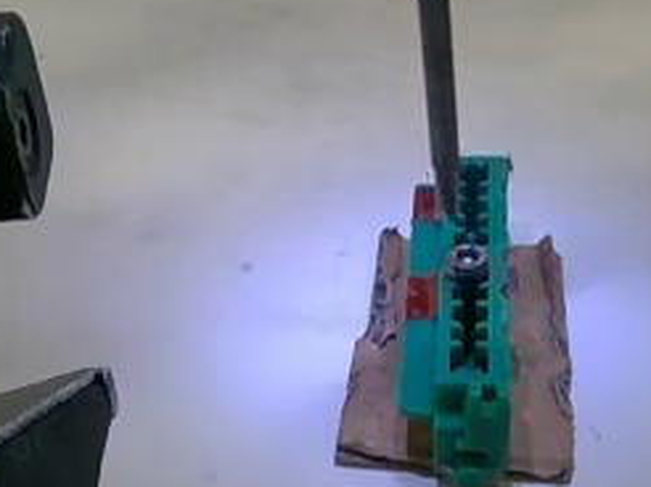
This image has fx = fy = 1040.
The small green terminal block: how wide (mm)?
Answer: 14 mm
